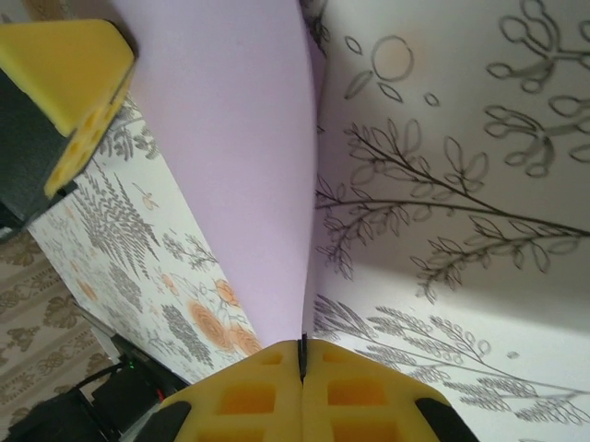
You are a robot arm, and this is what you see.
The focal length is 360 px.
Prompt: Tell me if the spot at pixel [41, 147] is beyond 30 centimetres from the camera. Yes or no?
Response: No

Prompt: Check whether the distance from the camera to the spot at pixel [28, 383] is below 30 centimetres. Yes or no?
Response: No

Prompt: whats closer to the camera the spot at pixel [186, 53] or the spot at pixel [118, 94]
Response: spot at pixel [186, 53]

